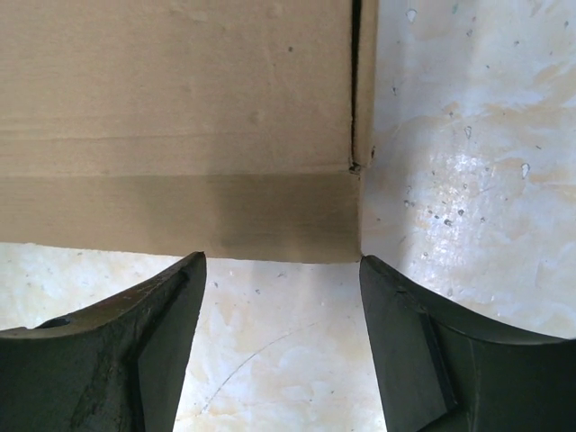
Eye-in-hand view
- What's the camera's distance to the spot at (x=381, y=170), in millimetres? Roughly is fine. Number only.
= 170
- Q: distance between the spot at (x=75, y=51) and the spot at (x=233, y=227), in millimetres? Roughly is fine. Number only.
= 87
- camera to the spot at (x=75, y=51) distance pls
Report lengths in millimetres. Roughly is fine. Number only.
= 128
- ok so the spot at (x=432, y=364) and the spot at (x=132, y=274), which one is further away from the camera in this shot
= spot at (x=132, y=274)
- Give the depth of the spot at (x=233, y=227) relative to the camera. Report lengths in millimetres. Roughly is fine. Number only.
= 145
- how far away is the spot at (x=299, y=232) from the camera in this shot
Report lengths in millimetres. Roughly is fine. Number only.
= 141
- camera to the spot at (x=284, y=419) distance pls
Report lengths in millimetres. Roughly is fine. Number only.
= 212
